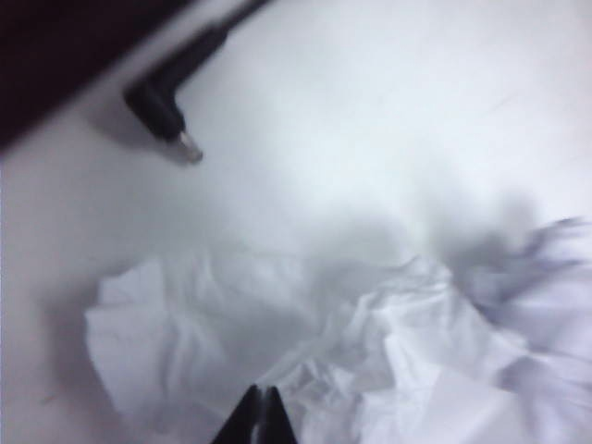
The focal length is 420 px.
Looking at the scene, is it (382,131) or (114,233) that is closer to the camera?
(114,233)

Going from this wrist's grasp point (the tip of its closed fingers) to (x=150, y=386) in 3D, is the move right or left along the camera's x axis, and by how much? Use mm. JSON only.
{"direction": "left", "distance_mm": 38}

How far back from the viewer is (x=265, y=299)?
0.143 m

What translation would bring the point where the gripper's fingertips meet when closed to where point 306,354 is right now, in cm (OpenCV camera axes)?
(1.0, 0.7, 4.7)

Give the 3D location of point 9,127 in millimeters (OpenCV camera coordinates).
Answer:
(-79, -26, 113)

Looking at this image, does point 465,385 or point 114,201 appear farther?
point 465,385

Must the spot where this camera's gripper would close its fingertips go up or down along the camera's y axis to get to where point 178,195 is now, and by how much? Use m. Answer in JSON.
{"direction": "up", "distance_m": 0.047}

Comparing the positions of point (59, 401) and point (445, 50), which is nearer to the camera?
point (59, 401)

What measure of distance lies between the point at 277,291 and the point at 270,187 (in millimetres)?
36

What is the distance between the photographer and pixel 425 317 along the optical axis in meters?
0.141

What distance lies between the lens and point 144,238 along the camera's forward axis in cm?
13.4

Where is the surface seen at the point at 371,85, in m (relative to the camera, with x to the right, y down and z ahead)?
(0.025, -0.051, 0.155)

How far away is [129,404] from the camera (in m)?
0.129

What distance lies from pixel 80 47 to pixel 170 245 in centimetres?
6.1

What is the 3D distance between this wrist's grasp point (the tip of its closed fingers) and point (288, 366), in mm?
47

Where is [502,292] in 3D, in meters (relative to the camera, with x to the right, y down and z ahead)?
(0.069, 0.024, 0.146)

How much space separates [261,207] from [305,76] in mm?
49

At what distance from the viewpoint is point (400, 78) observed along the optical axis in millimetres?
158

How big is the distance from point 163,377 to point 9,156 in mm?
80

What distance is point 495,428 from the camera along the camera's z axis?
17.2 cm

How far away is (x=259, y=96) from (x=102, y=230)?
0.219ft

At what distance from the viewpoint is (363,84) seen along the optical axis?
15.4 cm

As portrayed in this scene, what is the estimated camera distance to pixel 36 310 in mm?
127

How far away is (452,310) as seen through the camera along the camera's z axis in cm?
14.1

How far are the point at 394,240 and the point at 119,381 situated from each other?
0.104 metres
